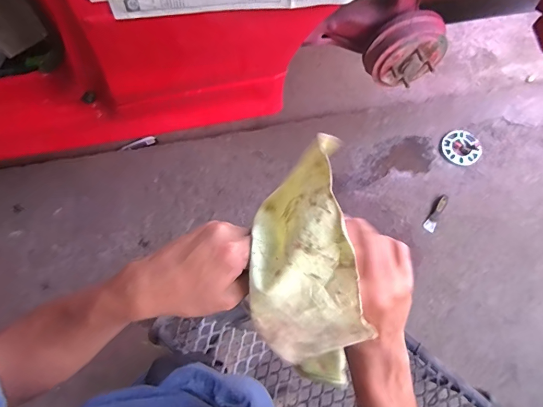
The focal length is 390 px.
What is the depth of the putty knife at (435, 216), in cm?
147.0
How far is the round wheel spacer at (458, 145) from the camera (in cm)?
156.5
